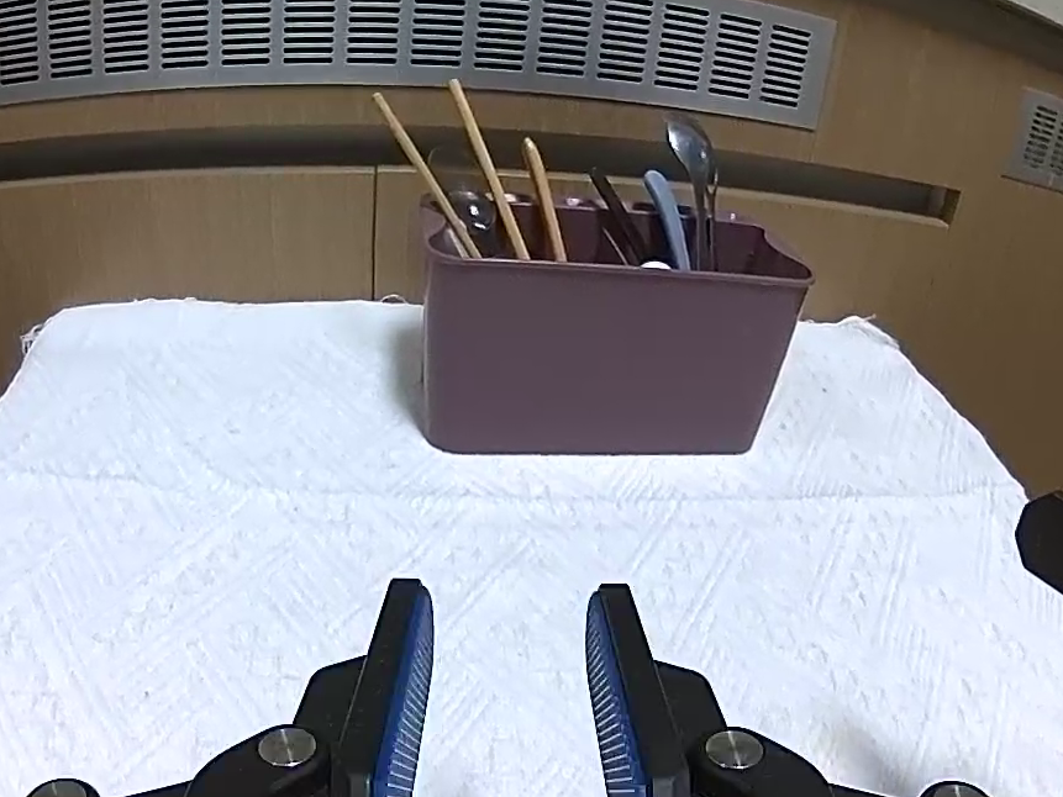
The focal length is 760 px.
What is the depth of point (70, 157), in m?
0.415
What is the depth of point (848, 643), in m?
0.287
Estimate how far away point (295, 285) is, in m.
0.482
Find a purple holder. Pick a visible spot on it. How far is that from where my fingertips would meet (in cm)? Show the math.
Where the fingertips would meet: pixel (502, 600), depth ≈ 13.1 cm
Purple holder: pixel (587, 357), depth ≈ 34.9 cm
Forward = object depth - fingertip depth = 34.9 - 13.1 = 21.8 cm
Right of the fingertips ≈ 3.9 cm
Down from the fingertips ≈ -5.6 cm
Total distance = √(forward² + right² + down²) = √(21.8² + 3.9² + (-5.6)²) = 22.8 cm
